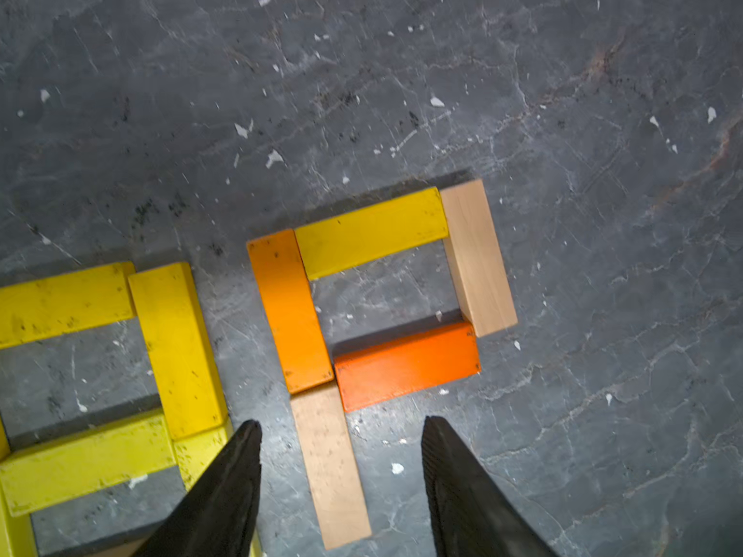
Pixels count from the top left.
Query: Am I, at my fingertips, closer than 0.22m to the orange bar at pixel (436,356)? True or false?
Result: true
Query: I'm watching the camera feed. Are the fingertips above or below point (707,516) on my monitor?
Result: above
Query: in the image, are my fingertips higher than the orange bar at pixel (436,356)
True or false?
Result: false
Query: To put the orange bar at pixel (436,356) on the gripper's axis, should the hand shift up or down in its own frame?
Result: down
